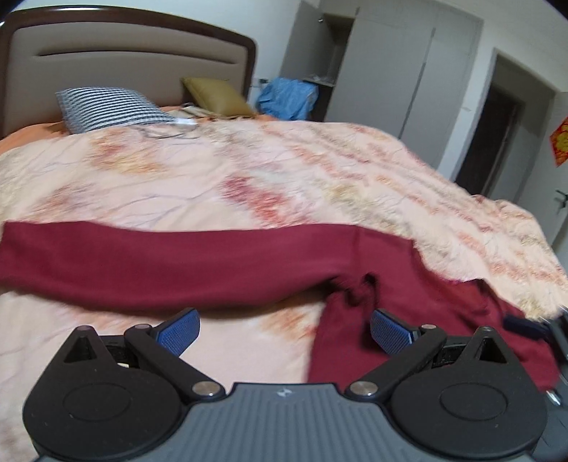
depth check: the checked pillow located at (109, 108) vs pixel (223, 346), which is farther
checked pillow located at (109, 108)

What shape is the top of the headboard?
It is a long, gently curved arch with a rounded corner.

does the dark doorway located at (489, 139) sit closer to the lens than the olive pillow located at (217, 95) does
no

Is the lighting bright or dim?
Bright and fairly even

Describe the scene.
A maroon garment with a long sleeve stretched out to the left lies on a bed with a pale floral cover. Pillows rest near a padded headboard, with grey cabinets and a doorway behind. Black gripper parts with blue pads are visible at the bottom.

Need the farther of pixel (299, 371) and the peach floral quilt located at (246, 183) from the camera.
peach floral quilt located at (246, 183)

